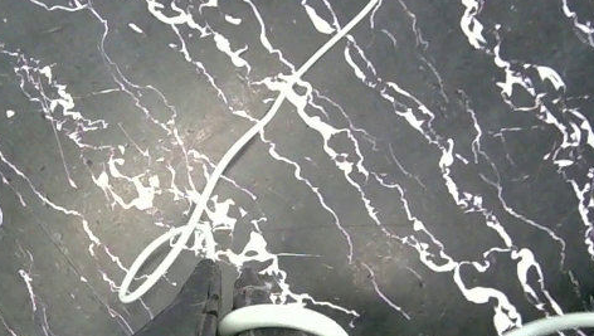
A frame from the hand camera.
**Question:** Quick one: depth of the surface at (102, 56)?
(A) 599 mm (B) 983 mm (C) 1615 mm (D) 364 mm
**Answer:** (D)

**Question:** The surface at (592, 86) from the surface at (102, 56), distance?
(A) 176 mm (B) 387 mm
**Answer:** (B)

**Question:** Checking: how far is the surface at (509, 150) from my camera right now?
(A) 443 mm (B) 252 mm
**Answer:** (A)

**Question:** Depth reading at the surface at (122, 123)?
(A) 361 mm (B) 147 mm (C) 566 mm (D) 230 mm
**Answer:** (A)

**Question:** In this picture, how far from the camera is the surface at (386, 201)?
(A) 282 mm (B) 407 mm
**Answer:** (B)

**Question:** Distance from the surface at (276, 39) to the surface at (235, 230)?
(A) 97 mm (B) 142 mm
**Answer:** (B)

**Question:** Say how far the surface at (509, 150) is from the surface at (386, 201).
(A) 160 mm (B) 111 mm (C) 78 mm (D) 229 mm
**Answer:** (B)

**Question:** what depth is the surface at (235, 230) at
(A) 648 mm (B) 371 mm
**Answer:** (B)

